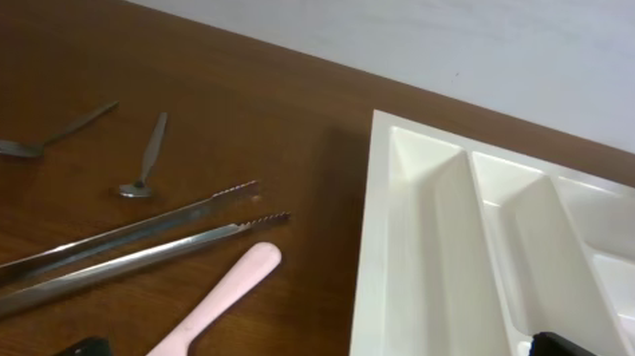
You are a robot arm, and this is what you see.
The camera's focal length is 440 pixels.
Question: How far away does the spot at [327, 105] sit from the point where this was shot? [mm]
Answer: 504 mm.

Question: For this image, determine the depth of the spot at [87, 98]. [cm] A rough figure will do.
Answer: 40 cm.

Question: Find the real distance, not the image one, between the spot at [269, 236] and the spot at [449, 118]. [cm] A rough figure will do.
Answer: 33 cm.

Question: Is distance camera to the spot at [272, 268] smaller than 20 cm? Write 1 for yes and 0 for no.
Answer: 0

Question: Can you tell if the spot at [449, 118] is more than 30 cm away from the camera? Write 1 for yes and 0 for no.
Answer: 1

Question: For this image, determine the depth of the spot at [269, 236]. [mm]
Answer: 323 mm.

